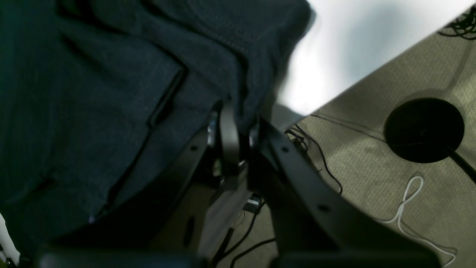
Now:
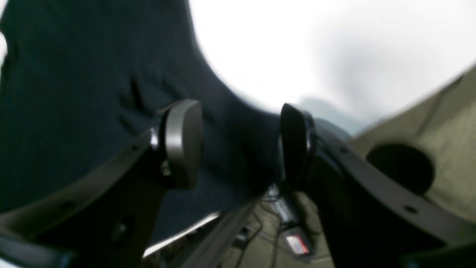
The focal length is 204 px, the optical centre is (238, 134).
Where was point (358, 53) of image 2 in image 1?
out of view
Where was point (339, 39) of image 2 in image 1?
out of view
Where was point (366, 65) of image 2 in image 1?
out of view
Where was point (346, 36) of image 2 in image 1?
out of view
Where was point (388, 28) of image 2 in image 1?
out of view
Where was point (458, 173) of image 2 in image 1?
out of view
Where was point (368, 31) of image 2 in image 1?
out of view
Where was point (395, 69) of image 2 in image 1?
out of view
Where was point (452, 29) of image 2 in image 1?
out of view
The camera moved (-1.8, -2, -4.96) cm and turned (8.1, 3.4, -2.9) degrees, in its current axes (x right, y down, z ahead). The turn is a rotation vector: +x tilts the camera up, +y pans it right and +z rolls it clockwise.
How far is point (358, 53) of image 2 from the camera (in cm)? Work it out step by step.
Same point in image 1: out of view, so can't triangulate
Depth ~ 13.2 cm
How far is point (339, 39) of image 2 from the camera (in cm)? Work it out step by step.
Same point in image 1: out of view, so can't triangulate
Depth ~ 13.5 cm
